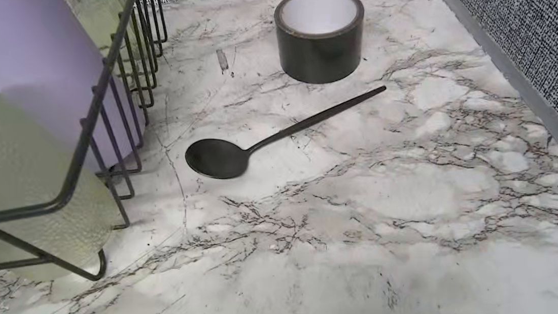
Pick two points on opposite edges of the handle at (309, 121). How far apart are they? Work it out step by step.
Physical span ≈ 15.4 cm
Opposite edges: (247, 151), (385, 86)
Span in the image = sqrt((385 - 247)^2 + (151 - 86)^2) = 153 px
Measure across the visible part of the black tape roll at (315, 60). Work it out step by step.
Physical span ≈ 8.4 cm
Opposite edges: (277, 35), (361, 35)
Span in the image = 361 - 277 = 84 px
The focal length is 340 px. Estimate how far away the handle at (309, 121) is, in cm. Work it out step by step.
Distance = focal length * physical span / span in the image = 340 * 15.4 / 153 = 34.2 cm
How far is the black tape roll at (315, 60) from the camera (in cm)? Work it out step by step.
Distance = focal length * physical span / span in the image = 340 * 8.4 / 84 = 34.0 cm
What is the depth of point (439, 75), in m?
0.36
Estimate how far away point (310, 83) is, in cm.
36.5
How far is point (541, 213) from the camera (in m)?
0.26
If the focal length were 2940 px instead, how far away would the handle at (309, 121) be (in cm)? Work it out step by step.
Distance = focal length * physical span / span in the image = 2940 * 15.4 / 153 = 295.9 cm
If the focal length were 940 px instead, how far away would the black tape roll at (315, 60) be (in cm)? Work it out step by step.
Distance = focal length * physical span / span in the image = 940 * 8.4 / 84 = 94.0 cm
